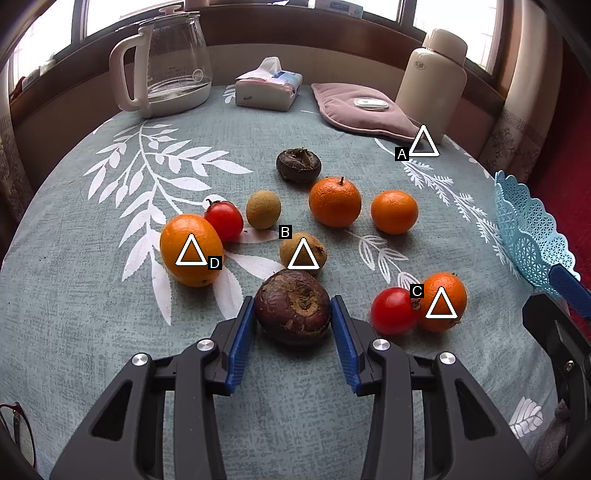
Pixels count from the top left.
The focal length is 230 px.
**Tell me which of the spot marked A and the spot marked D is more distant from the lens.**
spot marked A

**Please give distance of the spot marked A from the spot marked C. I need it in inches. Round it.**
14

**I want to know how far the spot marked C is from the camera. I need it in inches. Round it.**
4

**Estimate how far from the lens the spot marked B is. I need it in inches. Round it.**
5

